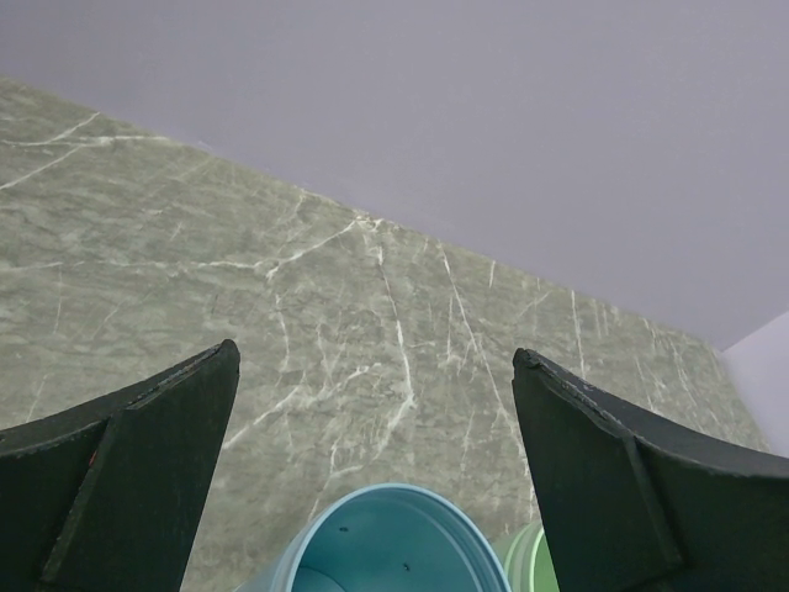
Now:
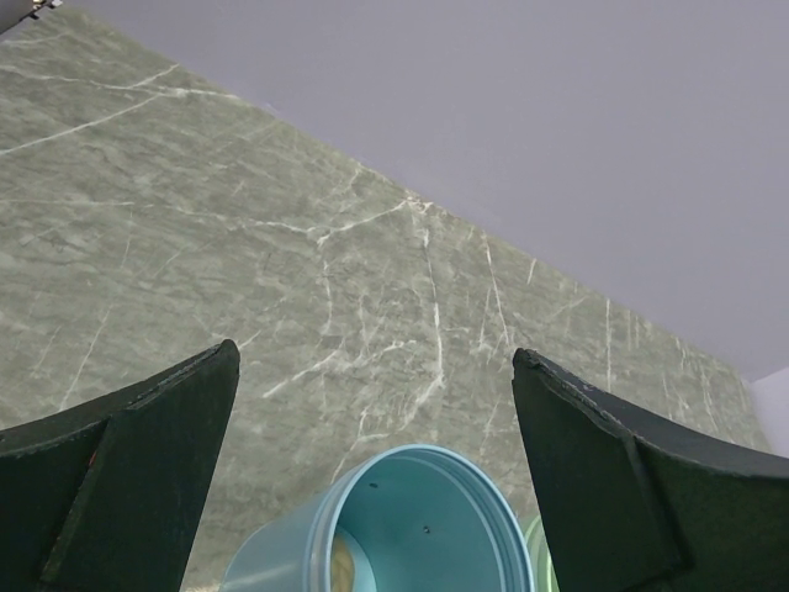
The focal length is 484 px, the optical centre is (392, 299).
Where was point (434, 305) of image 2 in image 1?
[396, 323]
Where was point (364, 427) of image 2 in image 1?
[336, 462]
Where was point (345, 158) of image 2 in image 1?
[288, 186]
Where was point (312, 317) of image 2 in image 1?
[268, 355]
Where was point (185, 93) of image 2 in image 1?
[109, 140]
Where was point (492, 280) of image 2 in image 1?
[453, 289]
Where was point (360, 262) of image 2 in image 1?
[314, 290]
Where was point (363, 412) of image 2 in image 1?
[333, 446]
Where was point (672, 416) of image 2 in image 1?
[651, 399]
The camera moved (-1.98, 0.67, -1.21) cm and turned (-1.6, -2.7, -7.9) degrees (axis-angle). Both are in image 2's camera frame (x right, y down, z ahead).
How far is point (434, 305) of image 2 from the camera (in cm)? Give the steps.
Match in image 1: (396, 323)
Lens distortion: small
Corrected for the turn = (396, 323) rotated by (1.6, 2.7, 7.9) degrees = (416, 311)
Parallax in x = 416 − 434 = -18 px
Pixels from centre = 416 − 392 = 24 px
Depth = (focal length × move right − pixels from centre × move ahead) / parallax = (484 × (-1.98) − 24 × (-1.21)) / (-18) = (-958.32 − (-29.04)) / (-18) = -929.28 / (-18) = 51.6 cm
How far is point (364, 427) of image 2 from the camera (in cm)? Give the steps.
Match in image 1: (336, 462)
Lens distortion: small
Corrected for the turn = (336, 462) rotated by (1.6, 2.7, 7.9) degrees = (339, 439)
Parallax in x = 339 − 364 = -25 px
Pixels from centre = 339 − 392 = -53 px
Depth = (focal length × move right − pixels from centre × move ahead) / parallax = (484 × (-1.98) − (-53) × (-1.21)) / (-25) = (-958.32 − 64.13) / (-25) = -1022.45 / (-25) = 40.9 cm
